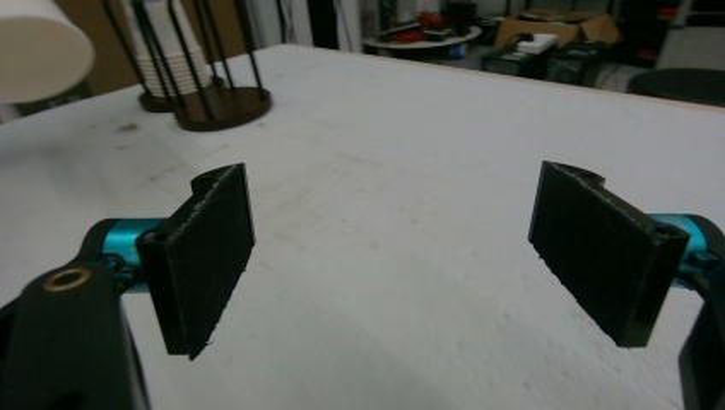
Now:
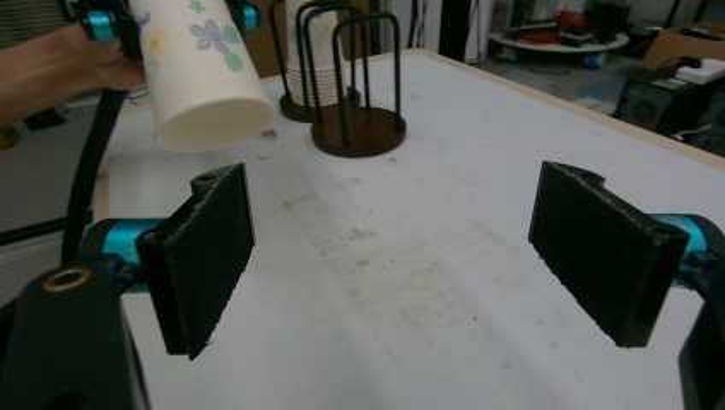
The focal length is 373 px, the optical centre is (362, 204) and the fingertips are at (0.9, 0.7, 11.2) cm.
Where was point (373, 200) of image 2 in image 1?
[244, 157]
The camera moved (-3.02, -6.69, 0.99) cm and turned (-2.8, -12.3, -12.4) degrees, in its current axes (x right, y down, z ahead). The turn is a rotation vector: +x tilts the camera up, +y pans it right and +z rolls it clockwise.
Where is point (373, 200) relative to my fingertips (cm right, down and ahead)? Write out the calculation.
In image 1: (244, 157)
Lens distortion: small
Without the rotation = (244, 157) rotated by (2.8, 12.3, 12.4) degrees = (341, 126)
Disparity in y = 126 - 200 = -74 px
Pixels from centre = 126 - 204 = -78 px
Depth = (focal length * move down - pixels from centre * move ahead) / disparity = (373 * (-6.69) - (-78) * 0.99) / (-74) = (-2495.37 - (-77.22)) / (-74) = -2418.15 / (-74) = 32.7 cm
Right of the camera = (x - centre x) * depth / focal length = (373 - 362) * 32.7 / 373 = 1.0 cm
Down from the camera = (y - centre y) * depth / focal length = (200 - 204) * 32.7 / 373 = -0.4 cm
From the fingertips = (right, down, depth) - fingertips = (1.0, -0.4, 32.7) - (0.9, 0.7, 11.2) = (0.1, -1.1, 21.5) cm
If I closed now, would that point be between the fingertips? no
